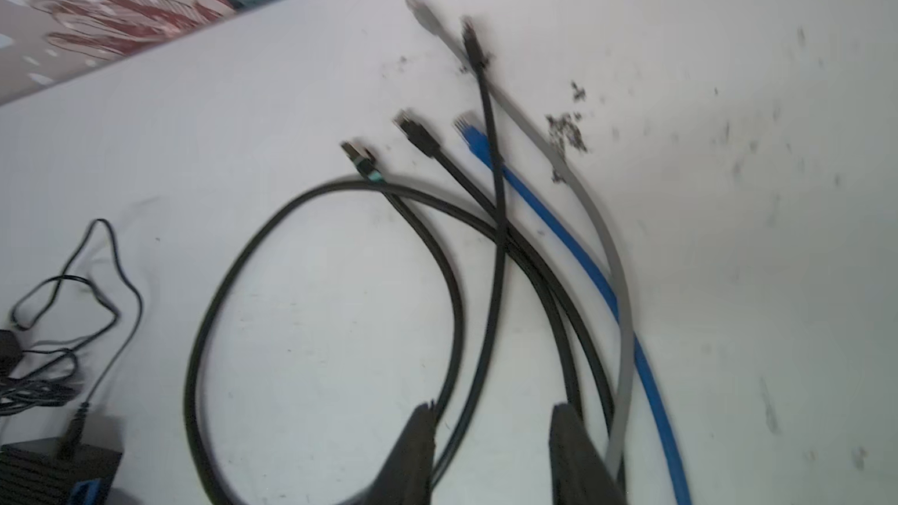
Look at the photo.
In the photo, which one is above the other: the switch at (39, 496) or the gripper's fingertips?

the gripper's fingertips

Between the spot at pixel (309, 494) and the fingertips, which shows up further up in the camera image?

the fingertips

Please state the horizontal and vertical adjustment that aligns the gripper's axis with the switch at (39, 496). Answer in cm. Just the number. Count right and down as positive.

(-25.9, 15.7)

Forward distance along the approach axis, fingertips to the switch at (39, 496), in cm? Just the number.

7.0

